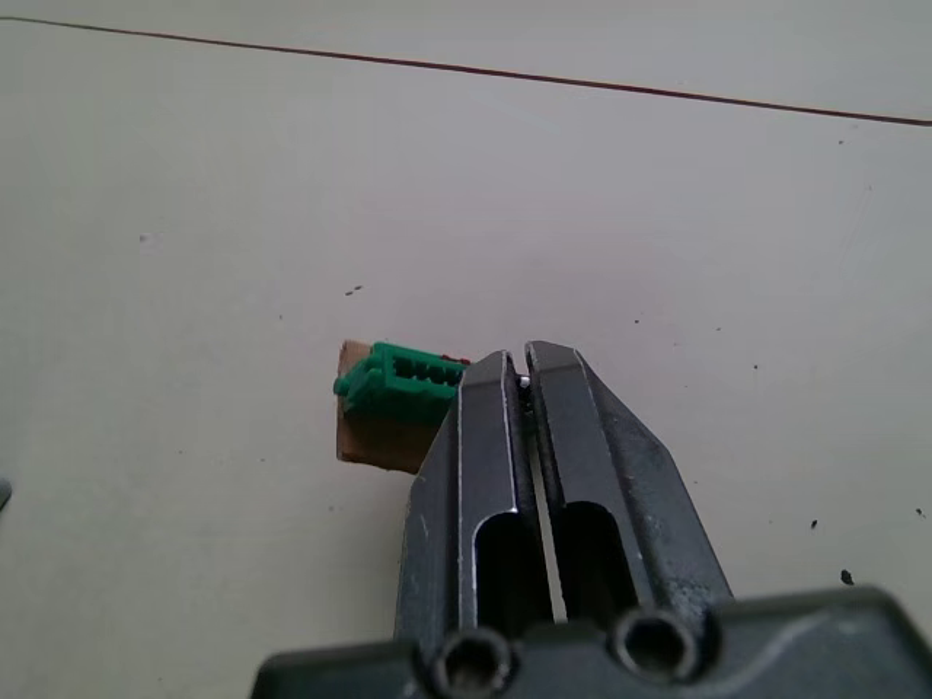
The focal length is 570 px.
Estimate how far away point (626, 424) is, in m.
0.073
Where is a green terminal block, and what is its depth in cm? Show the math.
Location: (402, 385)
Edge pixels: (390, 417), (406, 349)
Span in the image = sqrt((406 - 390)**2 + (417 - 349)**2) = 70 px
Actual span ~ 1.1 cm
Distance = focal length * actual span / span in the image = 570 * 1.1 / 70 = 9.0 cm
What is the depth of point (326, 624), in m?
0.107
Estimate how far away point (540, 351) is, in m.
0.097
